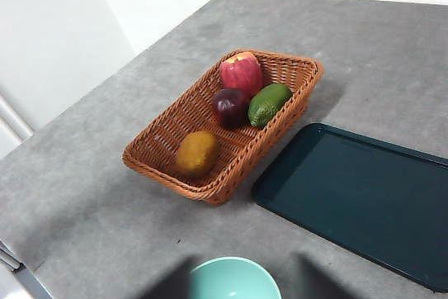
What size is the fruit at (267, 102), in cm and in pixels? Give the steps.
Real span ~ 7.5 cm
Endpoints: (249, 121), (285, 85)
Span in pixels = sqrt((285 - 249)**2 + (121 - 85)**2) = 51 px
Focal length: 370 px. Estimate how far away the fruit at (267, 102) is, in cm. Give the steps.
Depth = focal length * real span / span in pixels = 370 * 7.5 / 51 = 54.4 cm
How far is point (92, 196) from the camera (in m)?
0.59
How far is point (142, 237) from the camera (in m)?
0.51
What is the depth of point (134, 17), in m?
1.35
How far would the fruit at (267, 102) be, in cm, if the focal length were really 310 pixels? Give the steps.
Depth = focal length * real span / span in pixels = 310 * 7.5 / 51 = 45.6 cm
